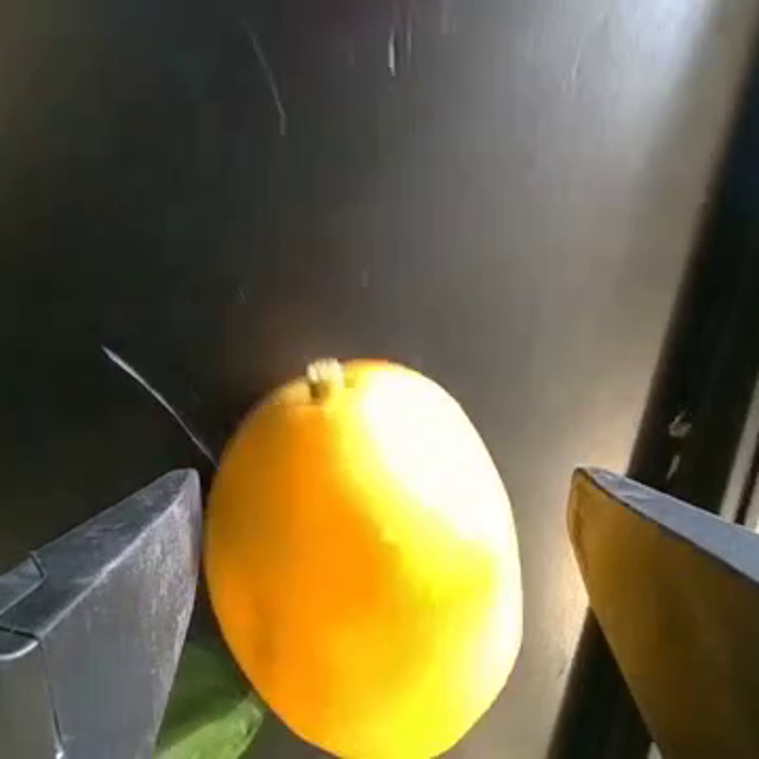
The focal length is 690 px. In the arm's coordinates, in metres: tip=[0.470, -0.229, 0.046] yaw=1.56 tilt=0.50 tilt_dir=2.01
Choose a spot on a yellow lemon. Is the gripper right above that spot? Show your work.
Yellow lemon: at (359, 538)
Spot straight below the gripper: (388, 491)
Error right in the picture ≈ -0.005 m
Error up in the picture ≈ -0.007 m
Picture right, in the arm's axes = (cos(yaw), sin(yaw)) = (cos(1.56), sin(1.56)) = (0.011, 1.000)
Picture up, in the arm's axes = (-sin(yaw), cos(yaw)) = (-1.000, 0.011)
Move = error right × picture right + error up × picture up = -0.005 × (0.011, 1.000) + (-0.007) × (-1.000, 0.011) = (0.007, -0.005) m
New position = tip + move = (0.470, -0.229) + (0.007, -0.005) = (0.477, -0.234) m
Length of the move = √(0.007² + (-0.005)²) = 0.009 m
Lined up (within 0.02 m)? 0.009 < 0.02, so yes
